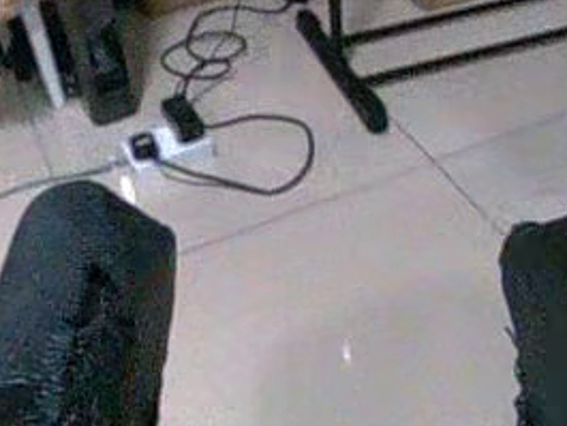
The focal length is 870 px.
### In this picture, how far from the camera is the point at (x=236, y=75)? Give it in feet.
5.0 feet

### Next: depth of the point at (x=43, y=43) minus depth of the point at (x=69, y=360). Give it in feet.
4.4 feet

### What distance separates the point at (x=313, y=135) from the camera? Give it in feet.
4.5 feet

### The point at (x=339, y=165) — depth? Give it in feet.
4.4 feet

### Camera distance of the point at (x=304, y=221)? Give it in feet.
4.1 feet

